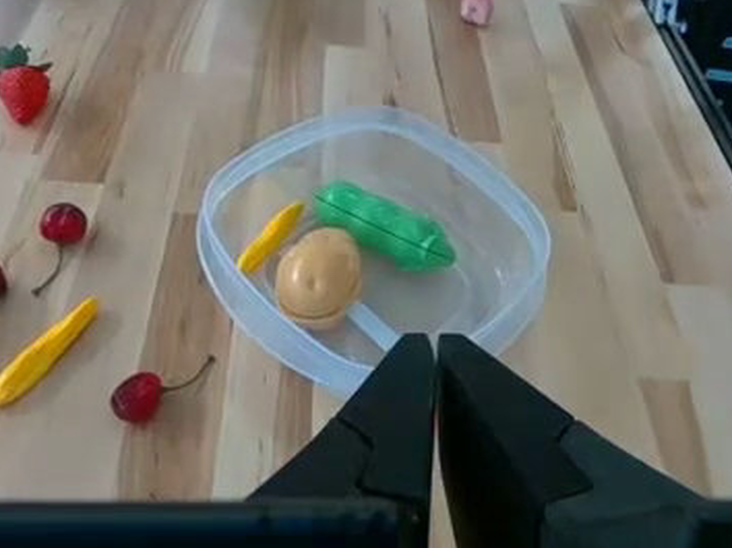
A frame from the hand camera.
Which side of the tan potato, right or left in the image, would need padding to protect it from a sideways knock against the strawberry at (23, 87)?
A. left
B. right
Answer: A
If the strawberry at (23, 87) tows the green pepper at (383, 226) behind it, which way is the pair heading in the image, left or right?
A. left
B. right
Answer: A
Scanning the photo from top to bottom, do you reach the tan potato after the strawberry at (23, 87)?
A. yes
B. no
Answer: A
If a level laser beam moves downward across the image from its top, which of the tan potato or the strawberry at (23, 87) does it cross first?
A. the strawberry
B. the tan potato
Answer: A
